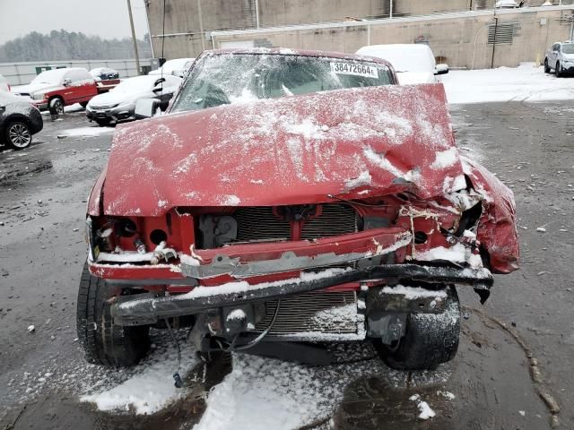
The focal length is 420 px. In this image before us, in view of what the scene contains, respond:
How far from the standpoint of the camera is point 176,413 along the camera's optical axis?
2.33 meters

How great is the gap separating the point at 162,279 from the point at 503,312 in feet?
8.50

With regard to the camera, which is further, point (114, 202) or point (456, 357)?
point (456, 357)

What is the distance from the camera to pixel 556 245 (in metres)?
4.18

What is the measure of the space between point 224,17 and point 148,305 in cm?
3485

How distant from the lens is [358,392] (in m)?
2.46

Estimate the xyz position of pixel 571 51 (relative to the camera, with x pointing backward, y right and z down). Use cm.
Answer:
(-1881, 1278, -734)

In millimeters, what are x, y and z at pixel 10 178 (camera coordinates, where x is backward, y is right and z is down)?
(-7754, -5117, -672)

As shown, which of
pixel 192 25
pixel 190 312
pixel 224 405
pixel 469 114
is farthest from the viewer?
pixel 192 25

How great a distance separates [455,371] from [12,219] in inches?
224

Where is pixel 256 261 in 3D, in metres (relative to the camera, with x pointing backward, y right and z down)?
(-1.91, -0.14, 0.21)

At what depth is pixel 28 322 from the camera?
10.9 ft

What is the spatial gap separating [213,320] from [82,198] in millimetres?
5107

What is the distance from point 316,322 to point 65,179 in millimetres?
6836

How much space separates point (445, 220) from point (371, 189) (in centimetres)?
47

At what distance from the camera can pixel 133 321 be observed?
6.67ft

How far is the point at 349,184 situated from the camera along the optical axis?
1935 millimetres

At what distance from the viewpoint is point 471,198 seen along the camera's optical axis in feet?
7.10

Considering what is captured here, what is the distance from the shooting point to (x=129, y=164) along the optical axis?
7.15 ft

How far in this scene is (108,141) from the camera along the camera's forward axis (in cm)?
1073

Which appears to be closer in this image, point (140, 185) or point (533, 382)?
point (140, 185)

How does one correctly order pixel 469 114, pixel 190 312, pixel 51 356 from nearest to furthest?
pixel 190 312
pixel 51 356
pixel 469 114
